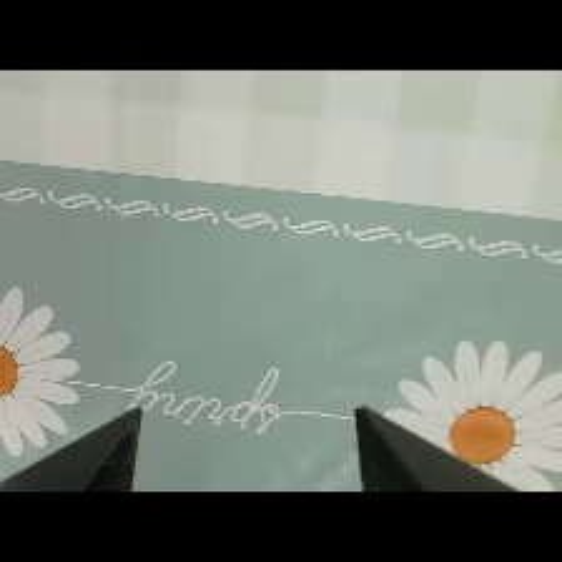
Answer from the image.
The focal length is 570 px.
Could you estimate how far the surface at (475,304) is from the camera?
(A) 133 mm
(B) 211 mm
(C) 336 mm
Answer:
(C) 336 mm
how far is it the surface at (159,262) to the surface at (475,304)
(A) 53 mm
(B) 28 mm
(C) 189 mm
(D) 100 mm
Answer:
(C) 189 mm
What is the distance between the camera and the surface at (407,347)?
(A) 346 mm
(B) 159 mm
Answer:
(A) 346 mm
Please report the distance between the lens and the surface at (159,262).
(A) 349 mm
(B) 196 mm
Answer:
(A) 349 mm
